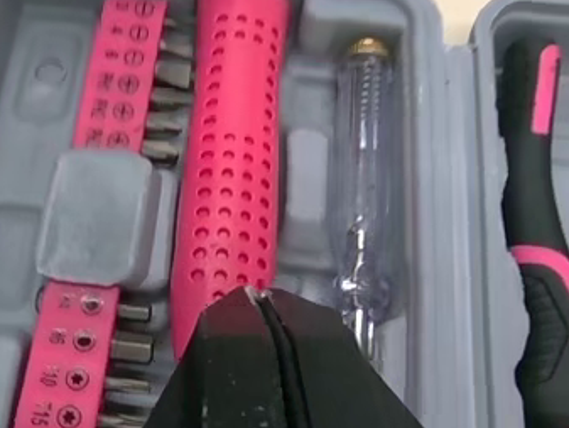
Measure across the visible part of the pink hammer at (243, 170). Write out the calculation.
Actual size ≈ 2.1 cm
Edge pixels: (185, 165), (277, 174)
Apparent size = sqrt((277 - 185)^2 + (174 - 165)^2) = 92 px
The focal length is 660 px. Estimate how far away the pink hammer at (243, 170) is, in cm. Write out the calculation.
Distance from the camera = focal length * actual size / apparent size = 660 * 2.1 / 92 = 15.1 cm
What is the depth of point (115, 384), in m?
0.133
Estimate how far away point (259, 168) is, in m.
0.148
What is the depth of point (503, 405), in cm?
13.2
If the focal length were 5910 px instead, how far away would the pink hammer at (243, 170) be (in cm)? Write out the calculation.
Distance from the camera = focal length * actual size / apparent size = 5910 * 2.1 / 92 = 134.9 cm
